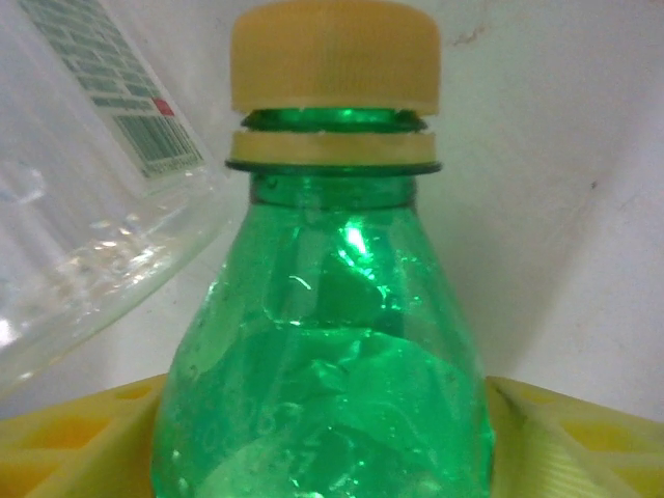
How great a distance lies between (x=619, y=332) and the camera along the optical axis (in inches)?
4.06

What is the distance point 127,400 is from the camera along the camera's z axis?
0.250 feet

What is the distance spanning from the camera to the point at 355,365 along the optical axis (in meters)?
0.062

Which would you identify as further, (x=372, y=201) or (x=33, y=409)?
(x=33, y=409)

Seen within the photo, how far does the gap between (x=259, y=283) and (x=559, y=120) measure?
0.240 feet

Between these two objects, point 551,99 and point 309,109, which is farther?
point 551,99

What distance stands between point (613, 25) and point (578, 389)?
88mm

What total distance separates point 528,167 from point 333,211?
2.07 inches

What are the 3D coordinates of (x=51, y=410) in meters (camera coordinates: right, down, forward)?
(-0.050, 0.029, 0.073)

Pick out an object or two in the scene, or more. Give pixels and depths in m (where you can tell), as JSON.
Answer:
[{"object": "clear bottle", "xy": [84, 208]}, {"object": "green bottle", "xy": [323, 354], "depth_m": 0.061}]

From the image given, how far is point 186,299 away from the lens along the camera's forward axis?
10.1 centimetres

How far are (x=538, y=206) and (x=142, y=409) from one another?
0.093m

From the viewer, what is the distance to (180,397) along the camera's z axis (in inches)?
2.56

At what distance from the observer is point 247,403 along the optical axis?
59 mm

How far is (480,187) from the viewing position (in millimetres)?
93

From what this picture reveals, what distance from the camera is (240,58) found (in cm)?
6.3

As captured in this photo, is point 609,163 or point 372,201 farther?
point 609,163

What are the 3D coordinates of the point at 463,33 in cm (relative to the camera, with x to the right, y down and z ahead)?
(2.7, -4.4, 8.3)
